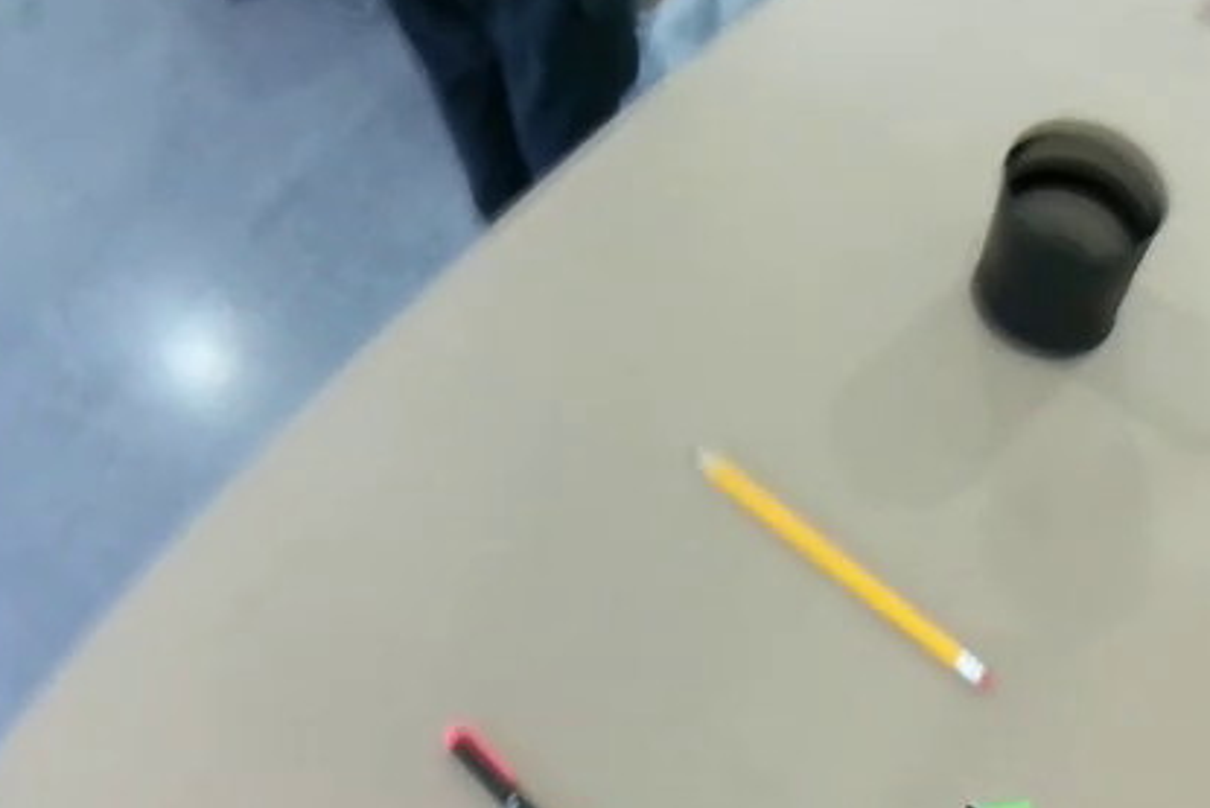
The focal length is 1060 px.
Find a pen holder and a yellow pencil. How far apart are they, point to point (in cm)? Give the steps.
Pen holder: at (1080, 211), depth ≈ 49.5 cm
Yellow pencil: at (718, 468), depth ≈ 52.6 cm
Offset across the image ≈ 22.9 cm
Depth offset = 52.6 - 49.5 = 3.1 cm
Total distance = sqrt(offset across the image^2 + depth offset^2) = sqrt(22.9^2 + 3.1^2) = 23.1 cm
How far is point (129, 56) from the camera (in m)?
2.080
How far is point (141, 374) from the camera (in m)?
1.753
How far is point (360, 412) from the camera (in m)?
0.563
